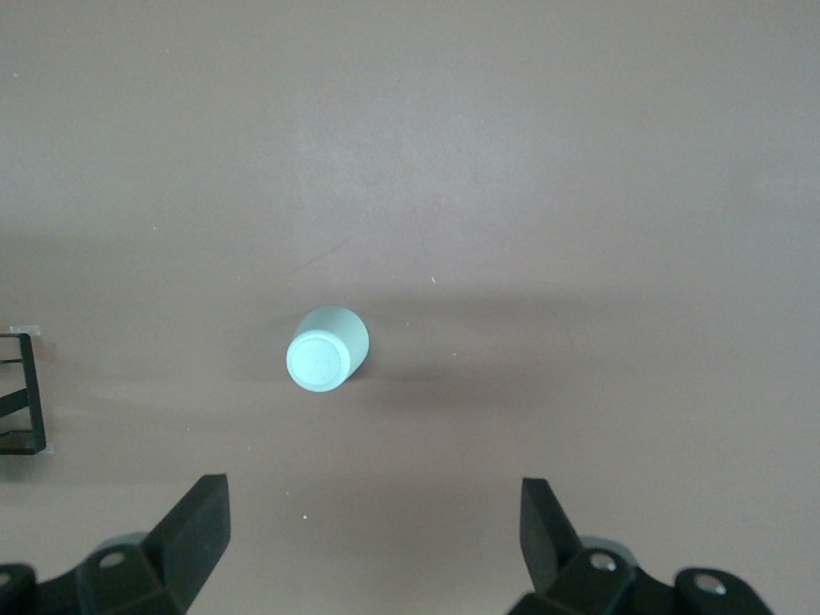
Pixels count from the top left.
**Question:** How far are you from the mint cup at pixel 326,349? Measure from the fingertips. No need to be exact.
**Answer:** 11 inches

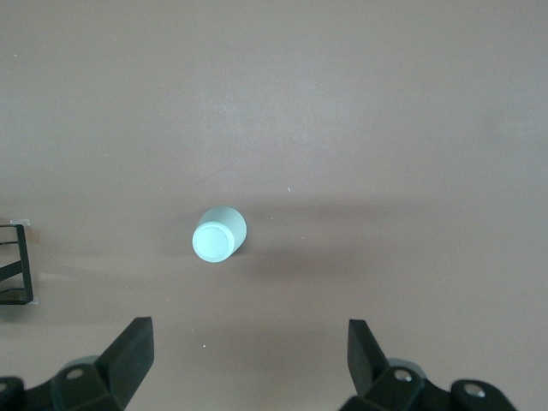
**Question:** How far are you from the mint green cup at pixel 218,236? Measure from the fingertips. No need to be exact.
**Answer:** 11 inches

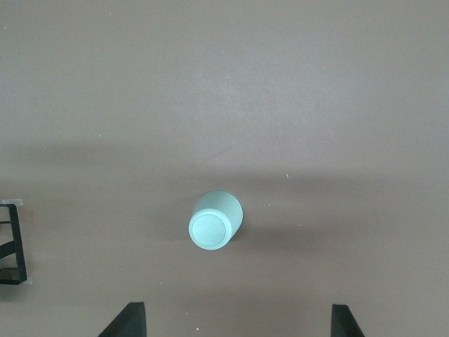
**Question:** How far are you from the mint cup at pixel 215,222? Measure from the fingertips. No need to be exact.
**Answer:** 10 inches

